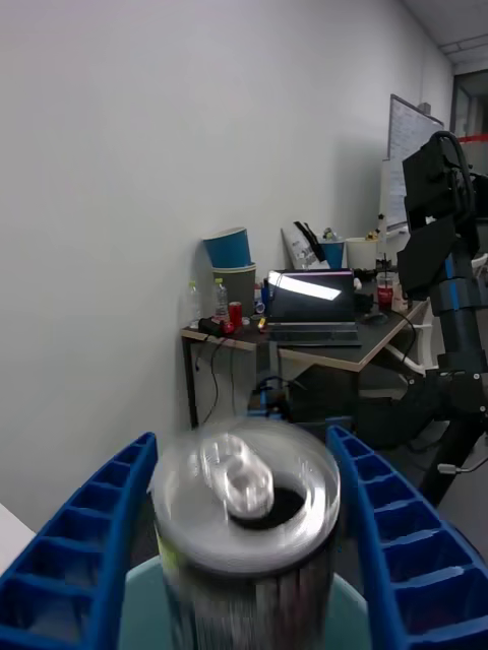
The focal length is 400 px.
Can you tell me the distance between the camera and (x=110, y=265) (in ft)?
4.513

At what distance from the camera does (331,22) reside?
2.498 metres

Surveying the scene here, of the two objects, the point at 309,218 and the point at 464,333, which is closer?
the point at 464,333

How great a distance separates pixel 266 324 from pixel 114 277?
24.82 inches

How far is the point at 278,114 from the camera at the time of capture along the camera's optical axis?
6.927 ft

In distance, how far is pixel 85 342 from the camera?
133.1 centimetres

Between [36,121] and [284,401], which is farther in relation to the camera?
[36,121]

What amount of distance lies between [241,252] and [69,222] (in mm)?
717

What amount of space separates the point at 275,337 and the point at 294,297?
22.8 cm

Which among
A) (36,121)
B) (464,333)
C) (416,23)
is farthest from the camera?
(416,23)

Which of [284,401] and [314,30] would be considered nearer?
[284,401]

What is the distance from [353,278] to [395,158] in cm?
174.6

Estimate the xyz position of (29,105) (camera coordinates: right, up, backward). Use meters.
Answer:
(-0.593, 0.628, -1.107)

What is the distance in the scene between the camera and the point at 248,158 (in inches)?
76.60

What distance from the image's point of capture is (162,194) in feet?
5.013

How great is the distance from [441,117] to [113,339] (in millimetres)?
5601

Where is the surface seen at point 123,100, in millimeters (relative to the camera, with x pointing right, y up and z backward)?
(-400, 778, -1344)

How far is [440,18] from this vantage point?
3993mm

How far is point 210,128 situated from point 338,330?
101.9cm

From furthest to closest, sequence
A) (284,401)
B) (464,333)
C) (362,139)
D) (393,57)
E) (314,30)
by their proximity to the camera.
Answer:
(393,57) → (362,139) → (314,30) → (284,401) → (464,333)

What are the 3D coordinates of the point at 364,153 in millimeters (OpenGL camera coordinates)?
(986, 1392, -3159)

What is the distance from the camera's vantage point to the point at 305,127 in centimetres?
235.9

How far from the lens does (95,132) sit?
1274 millimetres
